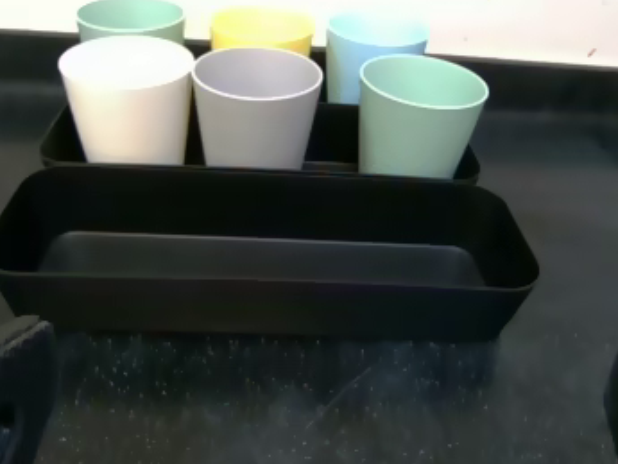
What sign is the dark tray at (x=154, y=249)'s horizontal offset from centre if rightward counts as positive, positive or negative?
negative
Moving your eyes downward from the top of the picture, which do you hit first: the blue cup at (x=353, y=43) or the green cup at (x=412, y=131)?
the blue cup
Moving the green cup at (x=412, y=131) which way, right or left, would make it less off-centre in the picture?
left
